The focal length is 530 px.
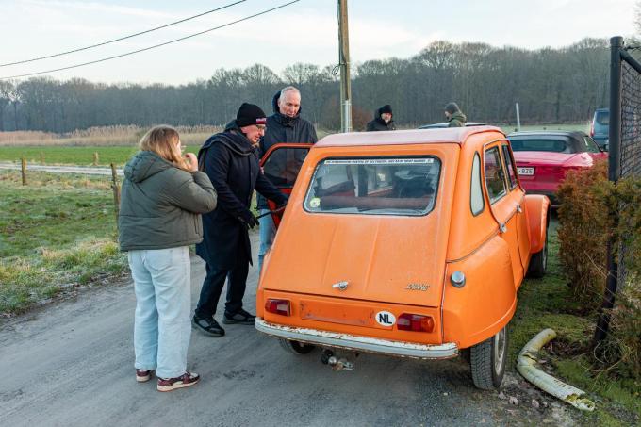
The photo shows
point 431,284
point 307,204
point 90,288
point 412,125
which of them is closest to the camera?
point 431,284

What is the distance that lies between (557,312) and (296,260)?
9.31ft

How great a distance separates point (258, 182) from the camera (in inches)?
196

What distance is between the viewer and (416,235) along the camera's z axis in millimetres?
3484

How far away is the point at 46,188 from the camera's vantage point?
1948cm

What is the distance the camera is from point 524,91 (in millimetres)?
67125

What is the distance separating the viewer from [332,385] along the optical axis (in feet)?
12.6

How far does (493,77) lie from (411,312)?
73.0m

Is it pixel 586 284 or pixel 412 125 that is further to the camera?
pixel 412 125

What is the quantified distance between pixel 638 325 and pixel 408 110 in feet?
228

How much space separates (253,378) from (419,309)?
60.0 inches

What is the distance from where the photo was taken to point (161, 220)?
3.62 meters

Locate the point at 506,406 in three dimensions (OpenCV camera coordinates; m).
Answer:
(1.22, 1.26, 3.44)

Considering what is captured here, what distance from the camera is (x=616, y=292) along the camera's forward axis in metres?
3.79

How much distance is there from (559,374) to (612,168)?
61.7 inches

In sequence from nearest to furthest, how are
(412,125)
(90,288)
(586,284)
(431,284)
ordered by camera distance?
(431,284)
(586,284)
(90,288)
(412,125)

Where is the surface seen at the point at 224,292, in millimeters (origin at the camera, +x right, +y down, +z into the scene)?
(-1124, 930, 6184)

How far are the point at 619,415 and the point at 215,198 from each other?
3.03 metres

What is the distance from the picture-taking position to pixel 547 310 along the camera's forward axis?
5086mm

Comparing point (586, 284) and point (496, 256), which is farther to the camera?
point (586, 284)

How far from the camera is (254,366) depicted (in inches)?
164

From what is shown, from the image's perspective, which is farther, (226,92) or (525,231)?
(226,92)

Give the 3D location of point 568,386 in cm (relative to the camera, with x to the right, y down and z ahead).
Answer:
(167, 117, 354)
